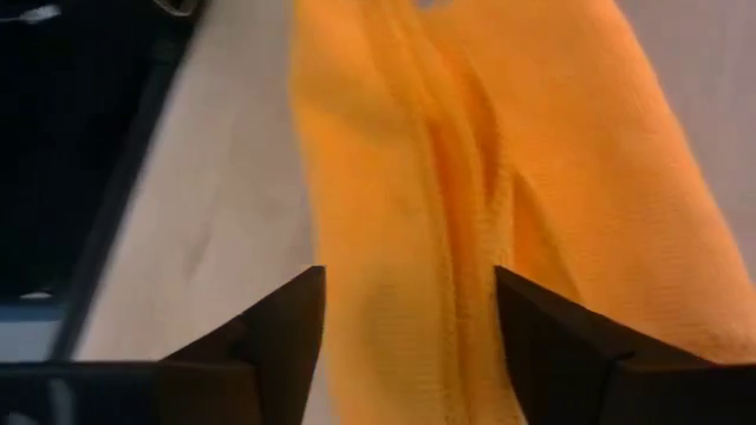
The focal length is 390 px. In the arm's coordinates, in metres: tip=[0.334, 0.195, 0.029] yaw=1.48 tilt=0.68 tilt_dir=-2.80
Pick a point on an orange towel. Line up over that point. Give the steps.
Orange towel: pixel (474, 202)
Where the gripper would land: (426, 285)
Offset right in the image ~ 0.018 m
Offset up in the image ~ 0.027 m
Image right, in the arm's axes = (cos(yaw), sin(yaw)) = (cos(1.48), sin(1.48)) = (0.091, 0.996)
Image up, in the arm's axes = (-sin(yaw), cos(yaw)) = (-0.996, 0.091)
Move = offset right * image right + offset up * image up = 0.018 * (0.091, 0.996) + 0.027 * (-0.996, 0.091) = (-0.025, 0.020) m
Target = tip + move = (0.334, 0.195) + (-0.025, 0.020) = (0.309, 0.215) m
Distance to move = sqrt((-0.025)**2 + 0.020**2) = 0.032 m
Lined up before moving (within 0.02 m)? 0.032 >= 0.02, so no
